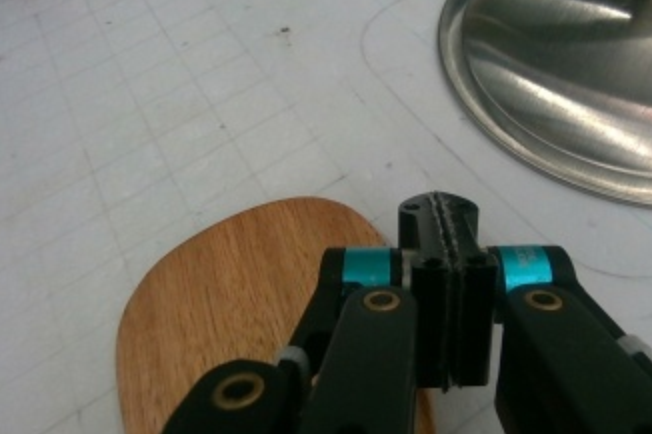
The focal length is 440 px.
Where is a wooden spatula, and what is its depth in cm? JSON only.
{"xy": [237, 315], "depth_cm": 11.3}
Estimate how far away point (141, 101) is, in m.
0.17
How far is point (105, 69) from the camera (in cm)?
18.2
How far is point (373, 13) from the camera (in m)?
0.18
